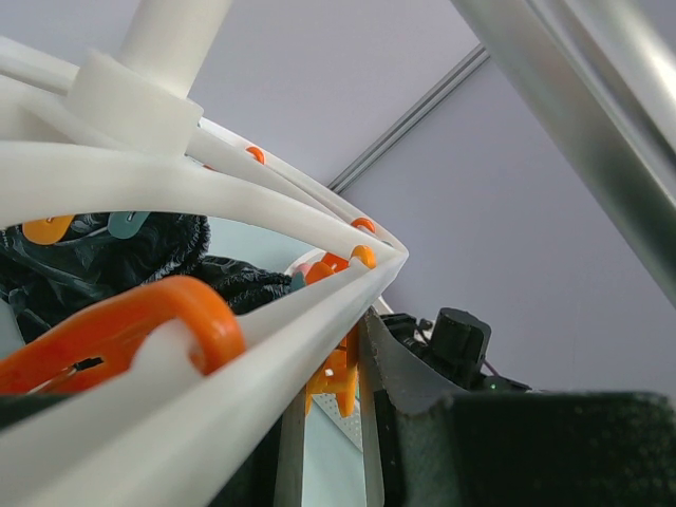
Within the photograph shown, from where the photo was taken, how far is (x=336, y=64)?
0.709 metres

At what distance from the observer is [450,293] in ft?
2.893

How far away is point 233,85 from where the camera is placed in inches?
25.71

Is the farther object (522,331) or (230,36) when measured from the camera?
(522,331)

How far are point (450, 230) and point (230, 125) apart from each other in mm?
498

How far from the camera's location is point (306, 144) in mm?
864

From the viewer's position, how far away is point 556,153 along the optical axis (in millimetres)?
763

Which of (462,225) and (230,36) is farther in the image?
(462,225)

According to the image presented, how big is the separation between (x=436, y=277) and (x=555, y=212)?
0.270 meters

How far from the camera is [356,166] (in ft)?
3.310

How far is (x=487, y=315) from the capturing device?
2.730 ft

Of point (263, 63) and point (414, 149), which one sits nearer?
point (263, 63)

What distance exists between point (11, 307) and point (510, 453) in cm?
51.2

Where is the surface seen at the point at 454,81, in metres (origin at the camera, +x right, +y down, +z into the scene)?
(0.249, -0.386, 0.866)

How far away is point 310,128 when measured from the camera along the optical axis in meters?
0.825

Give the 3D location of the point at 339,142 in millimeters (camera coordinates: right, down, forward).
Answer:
(2, -265, 906)

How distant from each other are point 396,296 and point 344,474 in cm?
45.3

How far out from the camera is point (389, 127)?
37.07 inches

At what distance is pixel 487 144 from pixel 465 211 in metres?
0.147

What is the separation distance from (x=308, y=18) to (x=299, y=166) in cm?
35.5

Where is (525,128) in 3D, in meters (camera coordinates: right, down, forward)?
(0.371, -0.264, 0.798)
